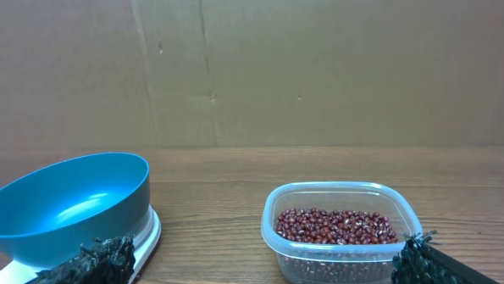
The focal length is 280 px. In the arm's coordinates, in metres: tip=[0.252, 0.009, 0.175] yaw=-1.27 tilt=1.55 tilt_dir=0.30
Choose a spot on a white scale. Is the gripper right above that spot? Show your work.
White scale: at (18, 274)
Where the gripper would land: below the image
Offset right in the image ≈ -0.284 m
Offset up in the image ≈ 0.143 m
Image right, in the arm's axes = (cos(yaw), sin(yaw)) = (cos(-1.27), sin(-1.27)) = (0.296, -0.955)
Image up, in the arm's axes = (-sin(yaw), cos(yaw)) = (0.955, 0.296)
Move = offset right * image right + offset up * image up = -0.284 * (0.296, -0.955) + 0.143 * (0.955, 0.296) = (0.053, 0.314) m
New position = tip + move = (0.252, 0.009) + (0.053, 0.314) = (0.305, 0.323) m
Length of the move = sqrt(0.053^2 + 0.314^2) = 0.318 m
Lined up (within 0.02 m)? 0.318 >= 0.02, so no
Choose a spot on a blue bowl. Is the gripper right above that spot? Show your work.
Blue bowl: at (78, 202)
Where the gripper would land: below the image
Offset right in the image ≈ -0.267 m
Offset up in the image ≈ 0.235 m
Image right, in the arm's axes = (cos(yaw), sin(yaw)) = (cos(-1.27), sin(-1.27)) = (0.296, -0.955)
Image up, in the arm's axes = (-sin(yaw), cos(yaw)) = (0.955, 0.296)
Move = offset right * image right + offset up * image up = -0.267 * (0.296, -0.955) + 0.235 * (0.955, 0.296) = (0.145, 0.325) m
New position = tip + move = (0.252, 0.009) + (0.145, 0.325) = (0.397, 0.334) m
Length of the move = sqrt(0.145^2 + 0.325^2) = 0.356 m
Lined up (within 0.02 m)? 0.356 >= 0.02, so no
